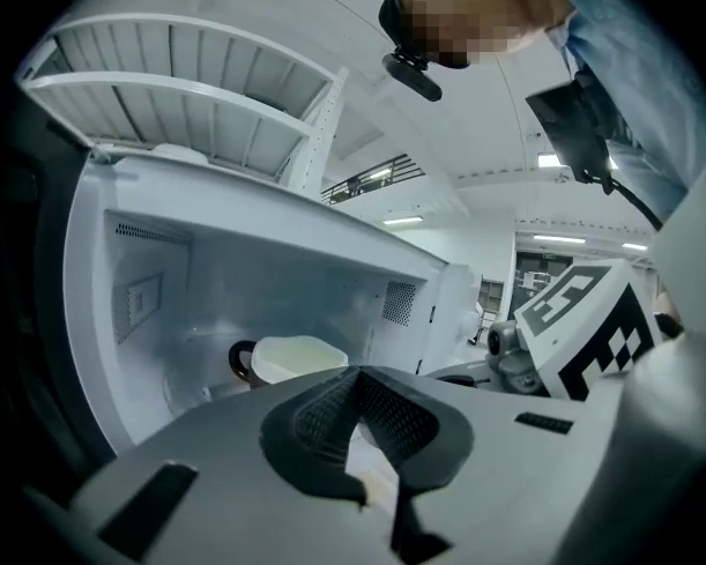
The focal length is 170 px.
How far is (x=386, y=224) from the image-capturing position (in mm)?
4959

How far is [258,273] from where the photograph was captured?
327 millimetres

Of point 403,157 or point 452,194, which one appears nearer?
point 452,194

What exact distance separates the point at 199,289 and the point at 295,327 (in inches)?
8.51

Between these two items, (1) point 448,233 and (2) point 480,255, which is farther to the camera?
(1) point 448,233

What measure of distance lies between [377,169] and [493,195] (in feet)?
9.584

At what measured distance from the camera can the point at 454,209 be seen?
3.533 meters

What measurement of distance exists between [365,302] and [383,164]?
187.46 inches

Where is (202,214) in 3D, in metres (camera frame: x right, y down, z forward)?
(-0.080, -0.036, 0.073)

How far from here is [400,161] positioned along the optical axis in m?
3.622

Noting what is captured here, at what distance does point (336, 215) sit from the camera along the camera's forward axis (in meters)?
0.118

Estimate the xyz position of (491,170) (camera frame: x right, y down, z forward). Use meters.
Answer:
(2.115, -1.733, 1.963)

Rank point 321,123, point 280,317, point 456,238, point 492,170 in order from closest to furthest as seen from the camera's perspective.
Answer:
point 280,317 < point 321,123 < point 492,170 < point 456,238

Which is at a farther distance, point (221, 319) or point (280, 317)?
point (280, 317)

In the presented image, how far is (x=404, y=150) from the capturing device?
1.852 metres

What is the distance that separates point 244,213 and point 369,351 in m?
0.248

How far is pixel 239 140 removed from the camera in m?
0.647

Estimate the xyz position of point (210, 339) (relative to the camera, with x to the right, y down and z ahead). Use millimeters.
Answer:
(-256, 101, 256)

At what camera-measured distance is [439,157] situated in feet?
6.973

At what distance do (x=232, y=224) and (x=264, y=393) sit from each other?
90 mm

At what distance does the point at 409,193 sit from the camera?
345.3 centimetres

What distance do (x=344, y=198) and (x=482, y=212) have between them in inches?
152.94

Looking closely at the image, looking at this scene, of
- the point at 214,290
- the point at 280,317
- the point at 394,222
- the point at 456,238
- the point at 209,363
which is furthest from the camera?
the point at 394,222
